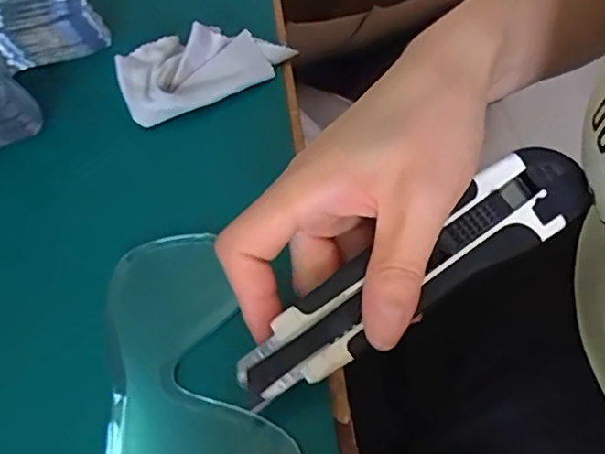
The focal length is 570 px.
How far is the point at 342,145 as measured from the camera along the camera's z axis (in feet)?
0.690

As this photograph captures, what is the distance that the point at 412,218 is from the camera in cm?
20.4

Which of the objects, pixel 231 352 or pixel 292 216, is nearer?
pixel 292 216

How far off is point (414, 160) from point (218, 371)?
0.116 metres

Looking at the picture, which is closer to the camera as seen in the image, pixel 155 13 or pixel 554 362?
pixel 554 362

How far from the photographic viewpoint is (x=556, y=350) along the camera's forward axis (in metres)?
0.301

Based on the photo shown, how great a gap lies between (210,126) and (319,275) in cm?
13.6

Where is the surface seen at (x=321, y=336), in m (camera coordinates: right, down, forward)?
(0.007, 0.042, 0.219)

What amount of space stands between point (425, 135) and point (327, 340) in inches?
3.39

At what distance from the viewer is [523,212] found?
23.0 cm

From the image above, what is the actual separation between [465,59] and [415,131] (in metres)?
0.041

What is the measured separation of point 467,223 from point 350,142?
6.0 cm

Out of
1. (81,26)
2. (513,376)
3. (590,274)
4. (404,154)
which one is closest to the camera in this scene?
(404,154)

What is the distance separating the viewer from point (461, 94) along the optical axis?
0.216 m

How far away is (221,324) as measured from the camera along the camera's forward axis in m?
0.246

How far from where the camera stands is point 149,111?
1.036ft

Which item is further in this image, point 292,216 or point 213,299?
point 213,299

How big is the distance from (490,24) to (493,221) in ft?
0.271

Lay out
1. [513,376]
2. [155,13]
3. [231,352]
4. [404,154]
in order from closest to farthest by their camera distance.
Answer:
1. [404,154]
2. [231,352]
3. [513,376]
4. [155,13]

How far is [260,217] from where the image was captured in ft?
0.704

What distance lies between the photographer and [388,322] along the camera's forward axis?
0.206 meters

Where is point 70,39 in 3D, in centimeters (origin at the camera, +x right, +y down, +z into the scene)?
(-14.2, -11.5, 35.9)

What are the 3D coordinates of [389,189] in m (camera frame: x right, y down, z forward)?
(0.032, -0.014, 0.206)
